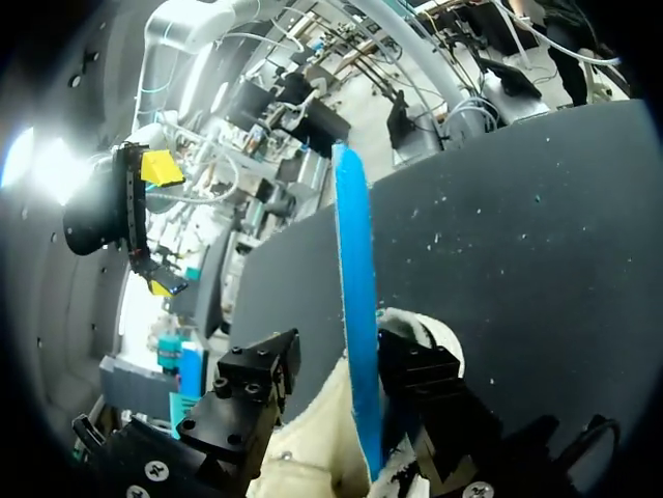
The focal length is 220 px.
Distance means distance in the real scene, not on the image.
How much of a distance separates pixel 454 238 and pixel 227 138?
6.863 ft

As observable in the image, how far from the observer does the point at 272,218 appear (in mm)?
2724

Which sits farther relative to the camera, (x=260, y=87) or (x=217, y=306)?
(x=260, y=87)

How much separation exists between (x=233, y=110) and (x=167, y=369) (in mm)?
2415

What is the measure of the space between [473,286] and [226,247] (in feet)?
3.94

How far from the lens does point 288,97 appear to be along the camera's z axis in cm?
287.2

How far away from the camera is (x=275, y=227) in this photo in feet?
8.18

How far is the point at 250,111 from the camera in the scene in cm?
167.3

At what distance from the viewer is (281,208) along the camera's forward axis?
7.230ft

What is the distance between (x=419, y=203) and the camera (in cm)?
20.1

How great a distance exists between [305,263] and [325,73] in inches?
171.09

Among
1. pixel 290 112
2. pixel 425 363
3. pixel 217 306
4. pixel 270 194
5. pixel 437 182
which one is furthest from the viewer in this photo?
pixel 270 194

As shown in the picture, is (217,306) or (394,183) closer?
(394,183)

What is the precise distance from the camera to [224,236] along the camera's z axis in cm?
120.2

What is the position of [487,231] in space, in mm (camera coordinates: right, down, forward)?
(115, -18, 139)

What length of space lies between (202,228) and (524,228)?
4.51 m

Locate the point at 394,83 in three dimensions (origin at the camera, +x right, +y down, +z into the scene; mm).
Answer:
(597, -1819, 1746)

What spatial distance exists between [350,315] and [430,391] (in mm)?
42

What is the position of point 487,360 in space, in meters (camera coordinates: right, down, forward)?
(0.100, 0.071, 0.109)

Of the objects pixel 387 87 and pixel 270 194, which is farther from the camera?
pixel 270 194

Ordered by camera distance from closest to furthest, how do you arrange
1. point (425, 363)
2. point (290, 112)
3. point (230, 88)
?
1. point (425, 363)
2. point (290, 112)
3. point (230, 88)

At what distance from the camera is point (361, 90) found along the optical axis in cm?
237.9

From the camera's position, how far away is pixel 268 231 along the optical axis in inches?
104.50
